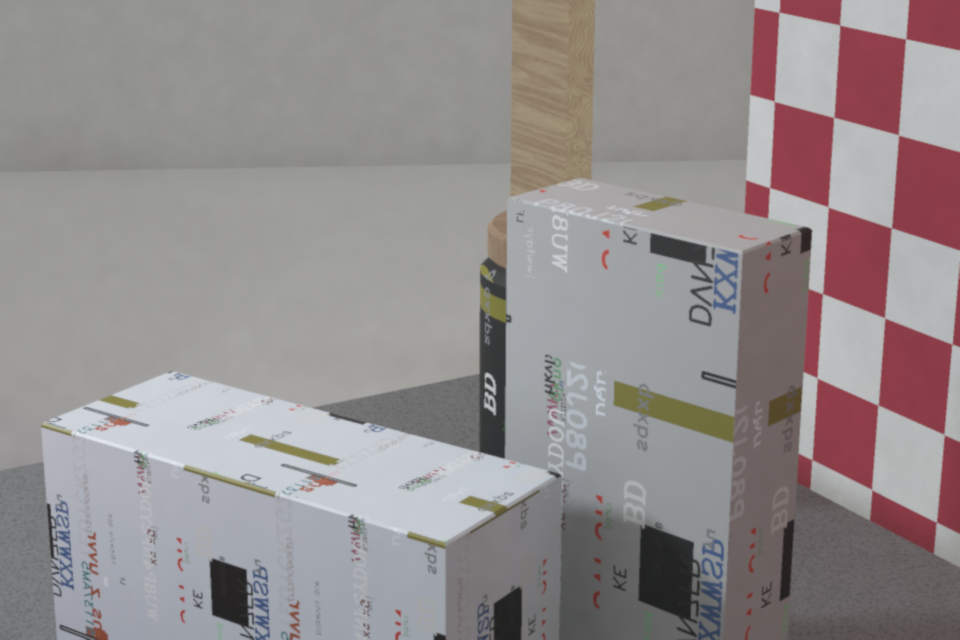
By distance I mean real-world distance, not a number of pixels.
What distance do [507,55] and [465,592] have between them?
361.2 cm

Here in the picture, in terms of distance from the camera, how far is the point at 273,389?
2.80m

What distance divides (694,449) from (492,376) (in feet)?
0.68

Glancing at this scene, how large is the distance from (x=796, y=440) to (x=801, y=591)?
13.8 cm

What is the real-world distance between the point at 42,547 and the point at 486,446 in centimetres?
18.7

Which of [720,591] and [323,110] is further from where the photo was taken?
[323,110]

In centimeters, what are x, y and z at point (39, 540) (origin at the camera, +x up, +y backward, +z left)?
(-8.9, -75.4, 17.8)

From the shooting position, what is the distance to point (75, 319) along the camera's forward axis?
122.57 inches

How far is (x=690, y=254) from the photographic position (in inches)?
22.07

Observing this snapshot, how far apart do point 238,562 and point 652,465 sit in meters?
0.14

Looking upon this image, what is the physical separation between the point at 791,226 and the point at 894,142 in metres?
0.36

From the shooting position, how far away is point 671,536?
23.31 inches

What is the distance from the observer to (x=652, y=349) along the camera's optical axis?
0.58 m

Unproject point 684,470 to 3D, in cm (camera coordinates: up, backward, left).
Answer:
(-4.7, -58.2, -6.4)

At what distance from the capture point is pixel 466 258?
136.39 inches

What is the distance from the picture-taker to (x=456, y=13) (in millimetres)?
4067

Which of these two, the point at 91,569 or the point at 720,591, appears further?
the point at 91,569

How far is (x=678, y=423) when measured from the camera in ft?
1.90

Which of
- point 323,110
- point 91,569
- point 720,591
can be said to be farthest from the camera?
point 323,110

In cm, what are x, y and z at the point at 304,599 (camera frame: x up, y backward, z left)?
(-8.7, -58.1, 5.5)

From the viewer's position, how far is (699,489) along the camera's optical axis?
0.58 metres

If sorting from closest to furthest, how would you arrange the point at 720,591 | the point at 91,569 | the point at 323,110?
the point at 720,591, the point at 91,569, the point at 323,110
